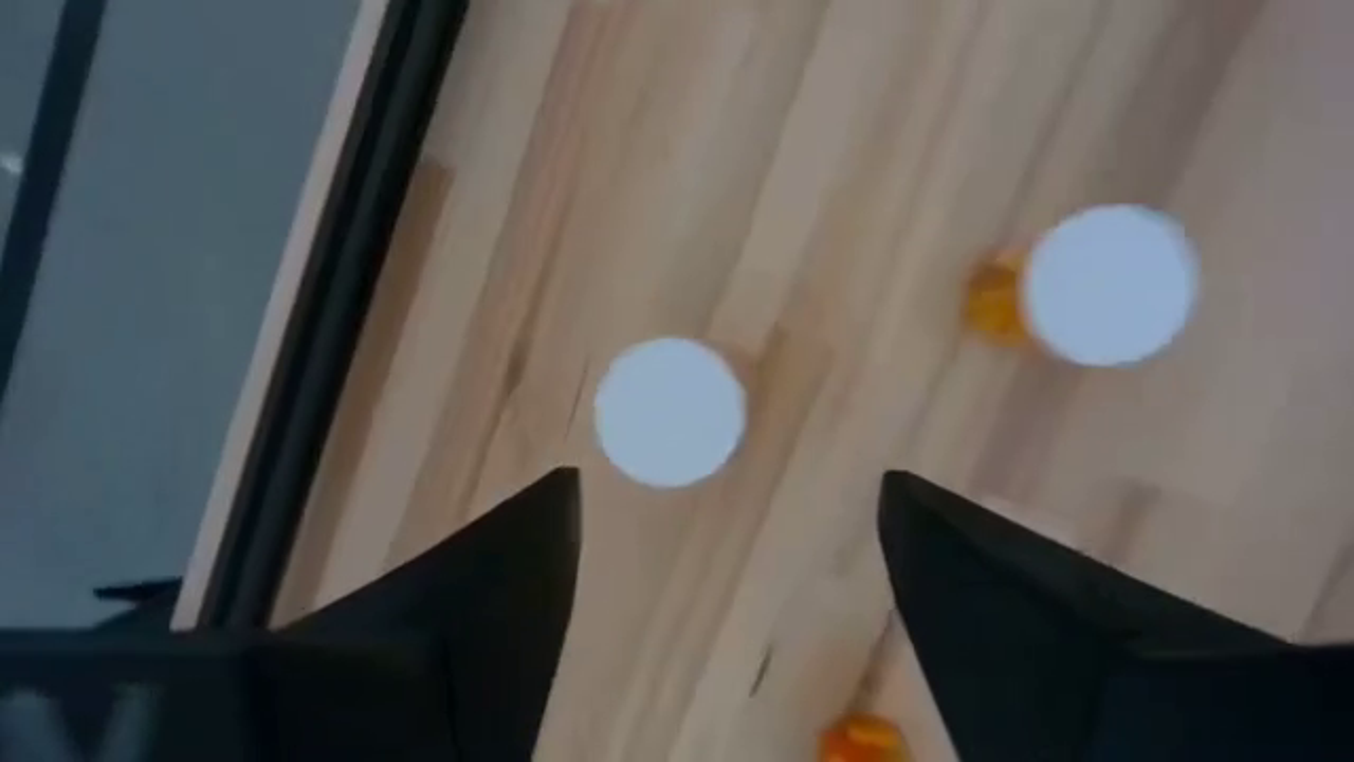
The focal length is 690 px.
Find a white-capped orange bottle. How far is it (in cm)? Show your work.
Pixel: (667, 413)
Opposite edges: (591, 412), (745, 412)
Size in the image = 745 - 591 = 154 px
Real size ≈ 4.6 cm
Depth = focal length · real size / size in the image = 690 · 4.6 / 154 = 20.6 cm
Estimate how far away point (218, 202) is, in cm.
114.8
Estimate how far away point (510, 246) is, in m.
0.269
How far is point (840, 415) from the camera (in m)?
0.266
